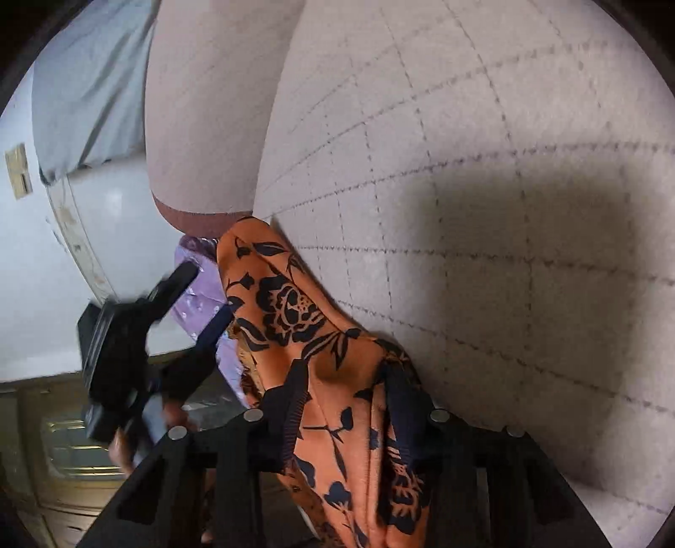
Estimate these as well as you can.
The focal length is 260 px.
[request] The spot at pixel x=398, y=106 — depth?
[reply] 7.3 cm
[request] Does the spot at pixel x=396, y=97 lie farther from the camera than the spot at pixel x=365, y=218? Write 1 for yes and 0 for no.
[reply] 0
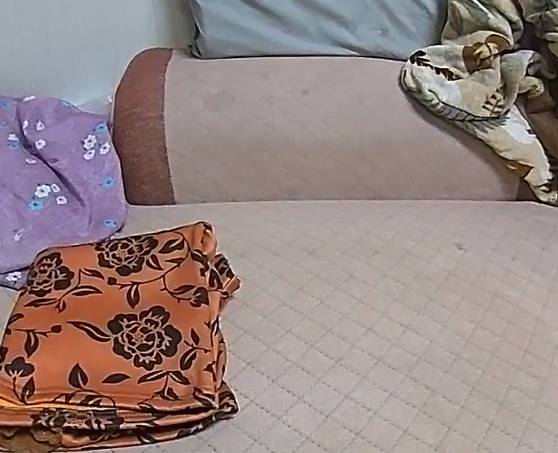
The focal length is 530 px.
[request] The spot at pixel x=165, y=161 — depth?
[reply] 85.7 cm
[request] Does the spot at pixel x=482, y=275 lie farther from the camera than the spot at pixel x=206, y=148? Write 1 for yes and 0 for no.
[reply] 0
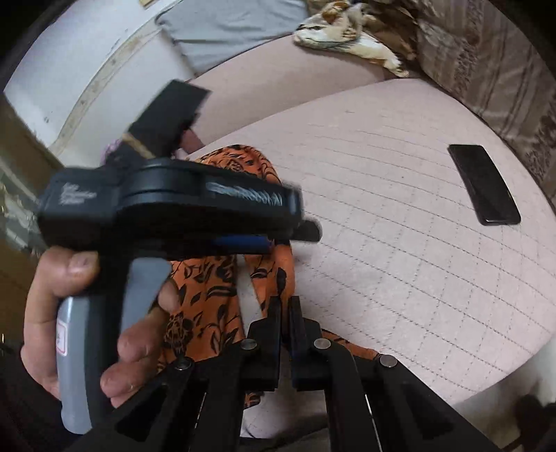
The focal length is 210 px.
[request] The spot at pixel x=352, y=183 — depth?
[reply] 28.5 cm
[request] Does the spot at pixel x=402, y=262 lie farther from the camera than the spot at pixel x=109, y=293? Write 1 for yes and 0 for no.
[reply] 1
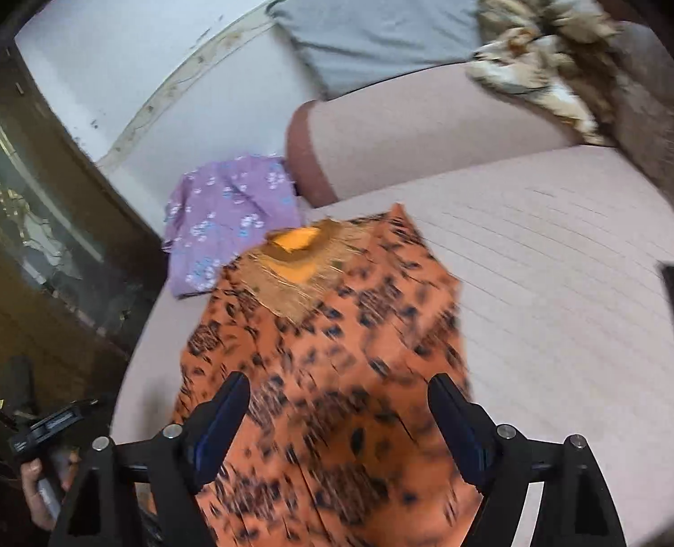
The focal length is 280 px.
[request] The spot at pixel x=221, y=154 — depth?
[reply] 90.4 cm
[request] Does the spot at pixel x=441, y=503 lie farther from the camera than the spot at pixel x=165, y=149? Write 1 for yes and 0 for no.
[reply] 0
